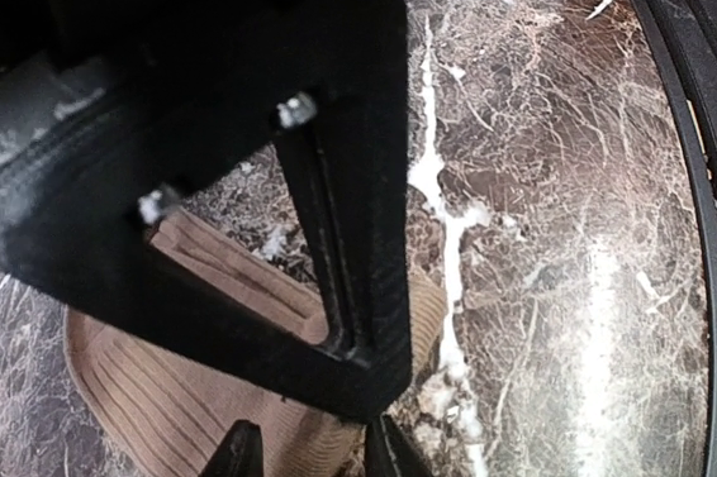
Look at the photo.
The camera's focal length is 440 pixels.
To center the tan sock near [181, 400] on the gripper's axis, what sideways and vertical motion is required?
4.7 centimetres left, 4.0 centimetres down
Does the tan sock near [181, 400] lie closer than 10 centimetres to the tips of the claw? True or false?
True
